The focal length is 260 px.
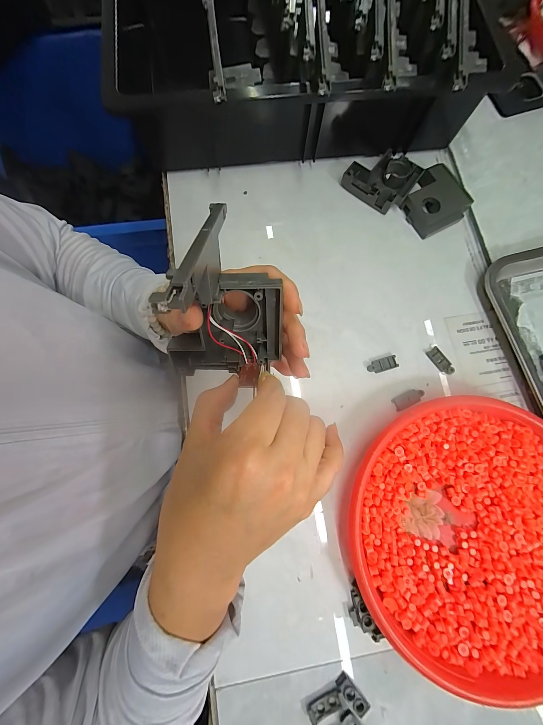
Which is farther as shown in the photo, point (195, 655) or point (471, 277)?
point (471, 277)

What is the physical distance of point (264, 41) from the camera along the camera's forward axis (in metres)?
0.374

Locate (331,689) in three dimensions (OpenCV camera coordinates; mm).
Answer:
(55, 303, 245)

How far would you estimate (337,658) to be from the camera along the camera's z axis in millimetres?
251

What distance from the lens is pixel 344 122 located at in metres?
0.354

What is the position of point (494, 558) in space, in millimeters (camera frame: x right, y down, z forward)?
(218, 191, 258)

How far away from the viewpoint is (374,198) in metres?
0.344

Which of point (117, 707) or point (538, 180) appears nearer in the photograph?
point (117, 707)

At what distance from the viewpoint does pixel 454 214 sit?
338mm

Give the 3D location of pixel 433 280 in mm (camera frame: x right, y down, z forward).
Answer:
(207, -105, 337)

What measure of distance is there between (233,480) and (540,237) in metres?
0.496

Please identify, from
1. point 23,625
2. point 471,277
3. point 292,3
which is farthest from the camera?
point 471,277

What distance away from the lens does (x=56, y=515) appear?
15.8cm

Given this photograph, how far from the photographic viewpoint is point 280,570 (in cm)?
26.9

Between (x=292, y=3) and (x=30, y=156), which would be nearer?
(x=292, y=3)

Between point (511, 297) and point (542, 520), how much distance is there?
0.840 ft

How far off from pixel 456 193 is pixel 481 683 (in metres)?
0.500

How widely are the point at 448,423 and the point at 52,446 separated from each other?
0.342 metres

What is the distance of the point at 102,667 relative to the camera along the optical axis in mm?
187

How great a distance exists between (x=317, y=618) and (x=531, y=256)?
0.478 m

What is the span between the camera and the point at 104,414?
199mm

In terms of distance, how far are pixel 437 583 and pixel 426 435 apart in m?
0.139

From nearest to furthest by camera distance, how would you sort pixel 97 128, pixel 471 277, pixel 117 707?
pixel 117 707, pixel 471 277, pixel 97 128
